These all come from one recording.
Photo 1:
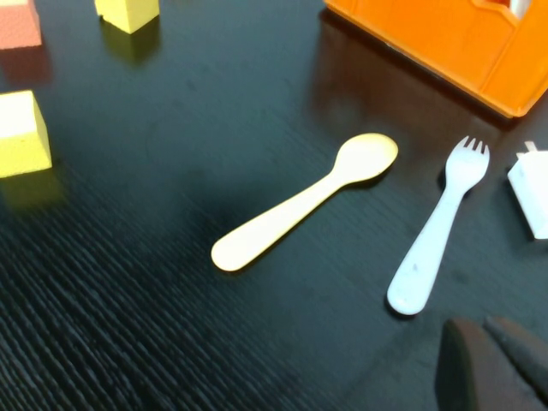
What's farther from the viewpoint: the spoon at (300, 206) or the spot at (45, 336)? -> the spoon at (300, 206)
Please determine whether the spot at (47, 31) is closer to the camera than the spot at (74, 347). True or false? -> false
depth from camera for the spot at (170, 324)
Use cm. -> approximately 28.8 cm
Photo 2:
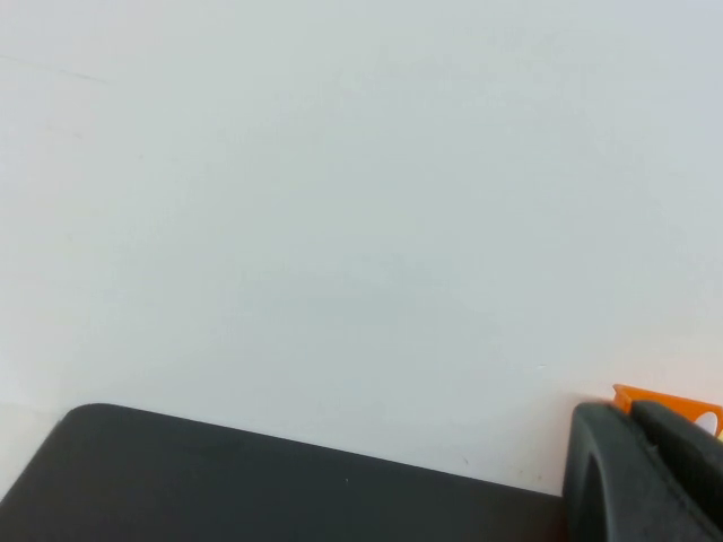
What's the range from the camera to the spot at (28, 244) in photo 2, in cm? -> approximately 57.9 cm
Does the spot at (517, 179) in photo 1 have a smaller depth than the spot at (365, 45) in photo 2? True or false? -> true
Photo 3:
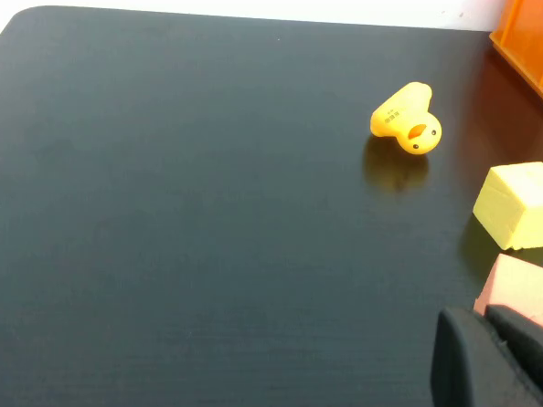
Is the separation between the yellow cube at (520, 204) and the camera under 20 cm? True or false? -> false
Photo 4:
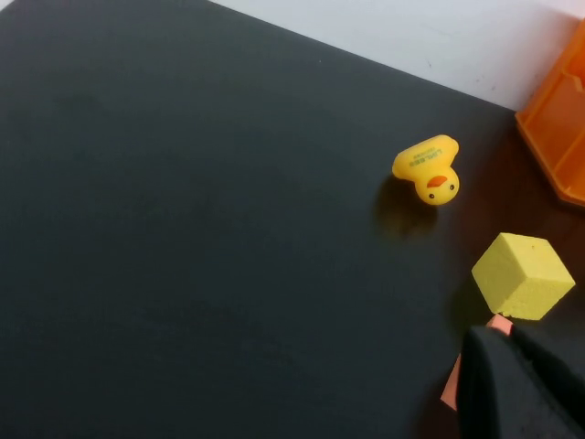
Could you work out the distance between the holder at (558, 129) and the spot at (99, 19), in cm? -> approximately 41.3 cm
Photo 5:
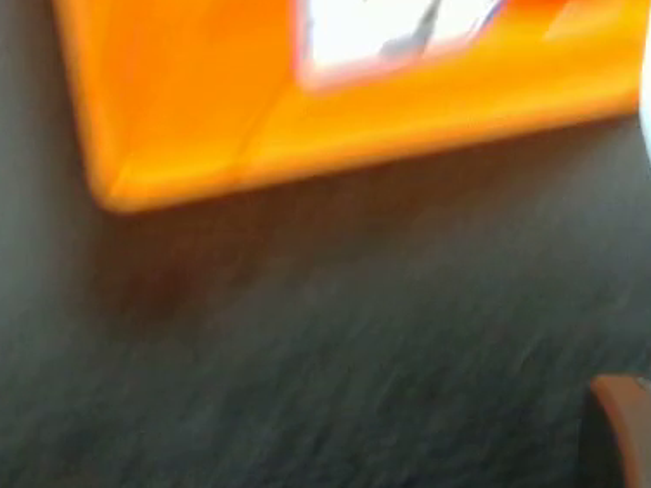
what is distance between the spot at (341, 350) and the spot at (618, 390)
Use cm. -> approximately 19.6 cm
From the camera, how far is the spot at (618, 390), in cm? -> approximately 10.9 cm
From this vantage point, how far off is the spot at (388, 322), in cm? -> approximately 30.9 cm
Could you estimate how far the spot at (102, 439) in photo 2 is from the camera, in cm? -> approximately 57.3 cm
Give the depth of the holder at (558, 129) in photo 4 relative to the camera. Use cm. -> approximately 51.2 cm
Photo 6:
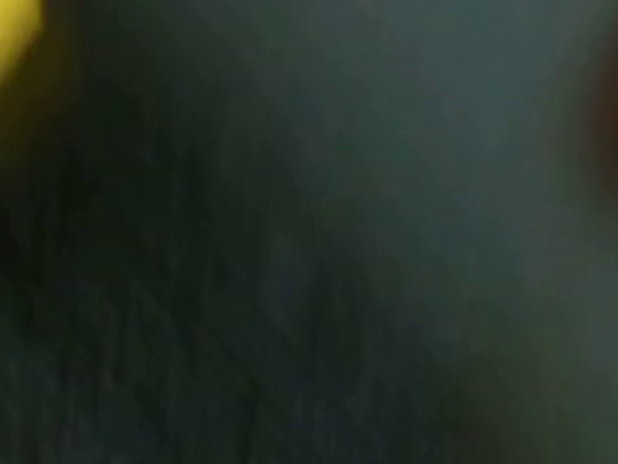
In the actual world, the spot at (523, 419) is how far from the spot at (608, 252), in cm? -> approximately 4.2 cm
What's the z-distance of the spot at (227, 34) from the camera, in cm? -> approximately 29.1 cm
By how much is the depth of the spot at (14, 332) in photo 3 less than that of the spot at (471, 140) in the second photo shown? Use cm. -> 31.5 cm
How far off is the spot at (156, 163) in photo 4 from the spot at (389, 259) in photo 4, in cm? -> approximately 15.5 cm
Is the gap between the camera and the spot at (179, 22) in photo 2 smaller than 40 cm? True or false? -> false
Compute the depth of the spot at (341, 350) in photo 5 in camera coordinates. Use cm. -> approximately 30.3 cm
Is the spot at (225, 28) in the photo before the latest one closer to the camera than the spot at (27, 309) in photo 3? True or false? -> true
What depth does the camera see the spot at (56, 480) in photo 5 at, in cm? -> approximately 27.1 cm
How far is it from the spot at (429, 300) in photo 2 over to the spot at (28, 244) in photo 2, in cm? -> approximately 34.7 cm
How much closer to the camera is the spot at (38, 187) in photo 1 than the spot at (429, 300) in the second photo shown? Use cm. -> 28.8 cm
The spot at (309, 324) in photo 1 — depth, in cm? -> approximately 29.6 cm
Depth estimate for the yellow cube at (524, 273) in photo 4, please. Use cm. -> approximately 31.4 cm
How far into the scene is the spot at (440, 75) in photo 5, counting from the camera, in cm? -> approximately 29.5 cm
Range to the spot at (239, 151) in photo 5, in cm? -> approximately 30.1 cm
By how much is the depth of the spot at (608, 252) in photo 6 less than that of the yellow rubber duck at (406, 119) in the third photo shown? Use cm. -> 10.5 cm
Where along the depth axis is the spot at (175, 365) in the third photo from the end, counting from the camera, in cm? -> approximately 23.9 cm
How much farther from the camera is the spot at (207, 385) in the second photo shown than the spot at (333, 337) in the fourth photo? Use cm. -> 35.2 cm
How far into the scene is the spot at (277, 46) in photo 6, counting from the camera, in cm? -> approximately 29.0 cm
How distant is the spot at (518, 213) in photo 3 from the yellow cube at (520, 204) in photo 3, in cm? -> approximately 0.6 cm
